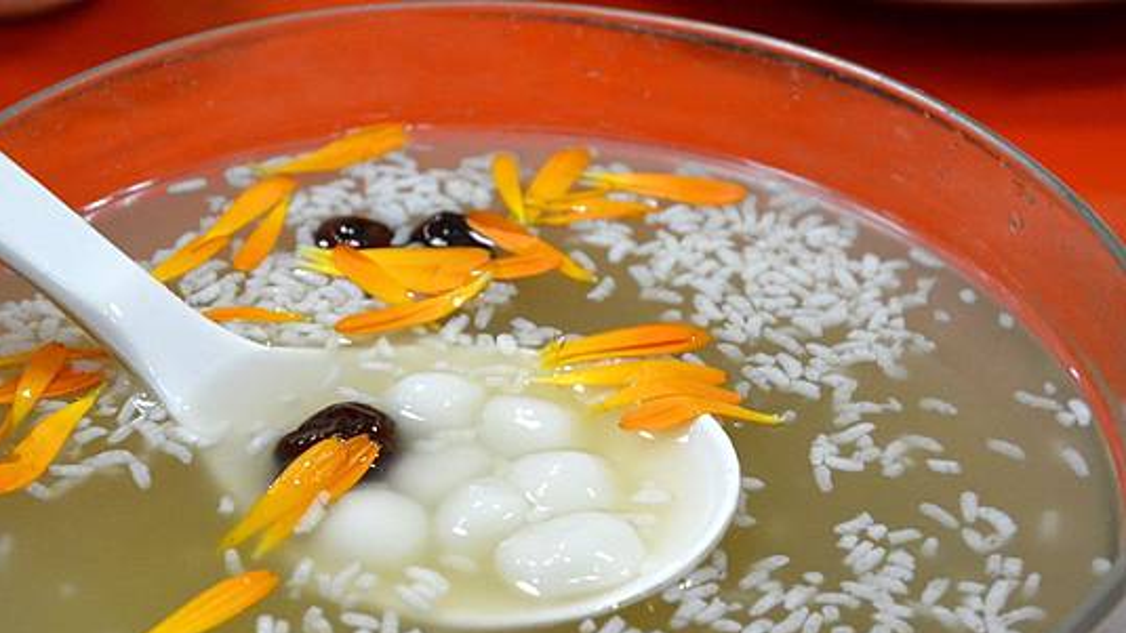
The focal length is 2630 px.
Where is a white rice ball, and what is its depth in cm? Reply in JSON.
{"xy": [571, 556], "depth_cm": 41.1}
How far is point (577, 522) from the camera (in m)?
0.414
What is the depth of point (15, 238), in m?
0.448
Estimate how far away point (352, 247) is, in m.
0.487
